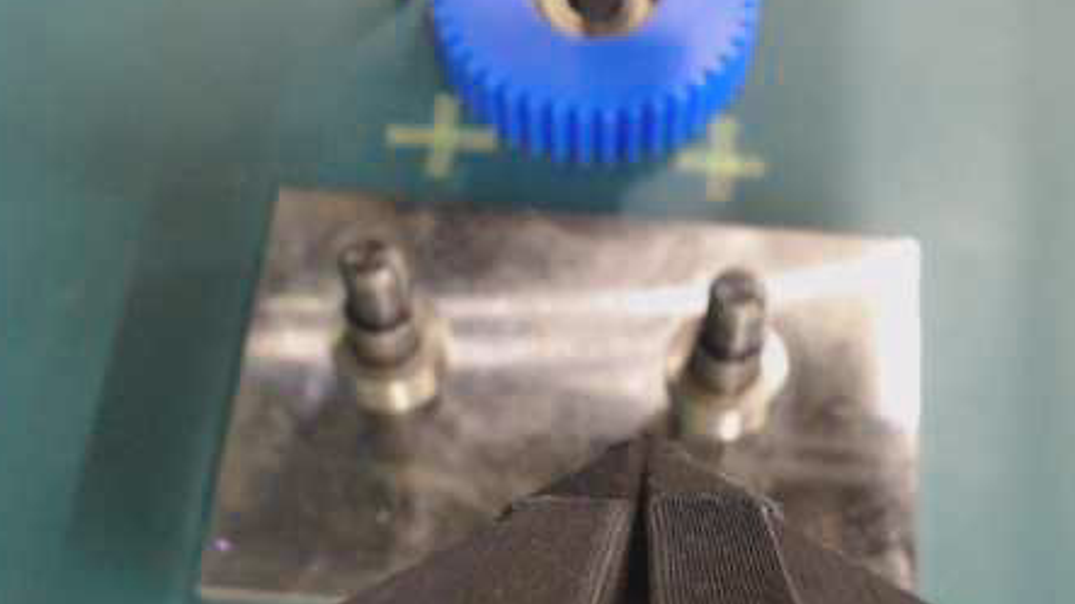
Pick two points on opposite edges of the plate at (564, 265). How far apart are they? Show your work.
Real span ~ 14.6 cm
Opposite edges: (236, 392), (918, 442)
Span in the image = sqrt((918 - 236)**2 + (442 - 392)**2) = 684 px
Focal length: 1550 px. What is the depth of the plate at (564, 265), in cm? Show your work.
Depth = focal length * real span / span in the image = 1550 * 14.6 / 684 = 33.1 cm
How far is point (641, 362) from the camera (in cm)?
33.8
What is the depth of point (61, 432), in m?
0.348
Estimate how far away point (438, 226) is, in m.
0.347
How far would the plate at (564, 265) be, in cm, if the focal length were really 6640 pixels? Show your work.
Depth = focal length * real span / span in the image = 6640 * 14.6 / 684 = 141.7 cm
